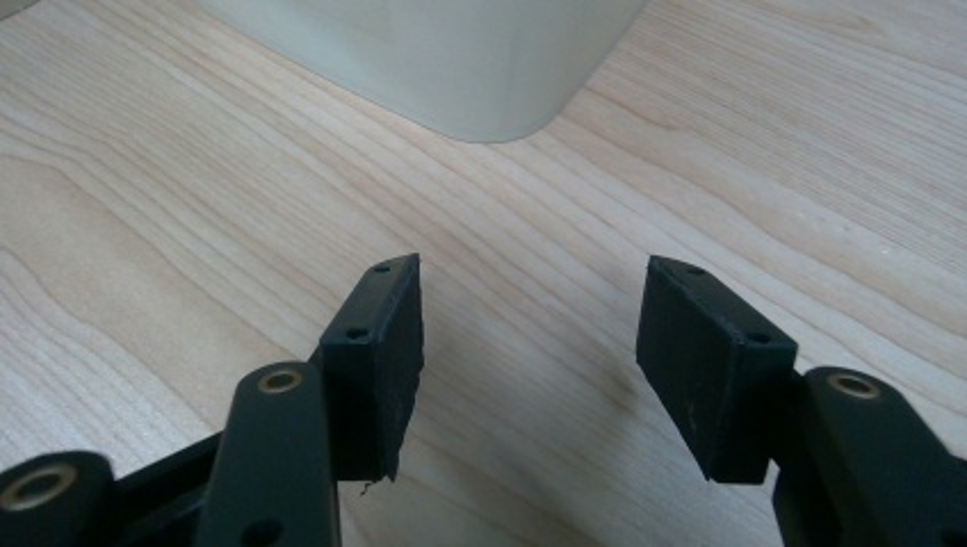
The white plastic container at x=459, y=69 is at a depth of 4.7 in.
